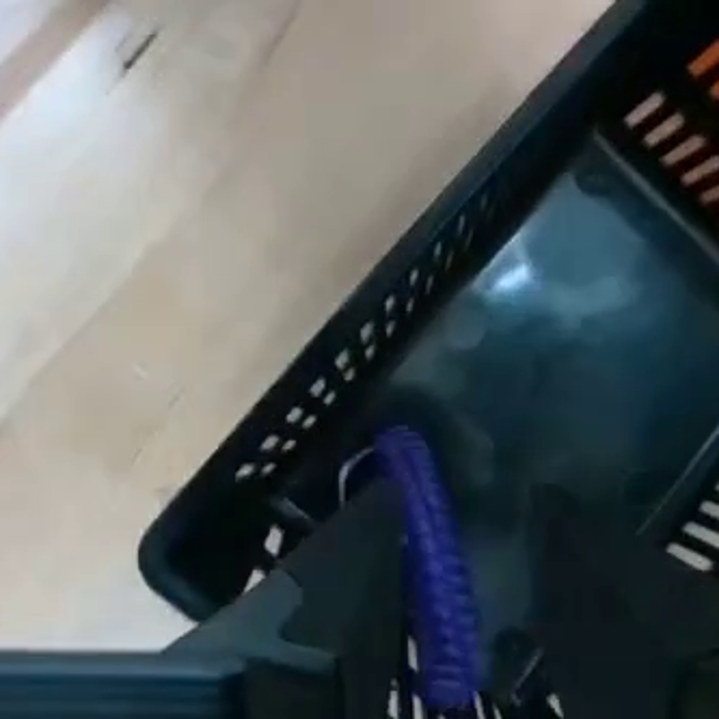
TCP to the black basket @ column 625, row 344 along tool axis: 71 mm
side shift to align with the black basket @ column 625, row 344: Right 42 mm
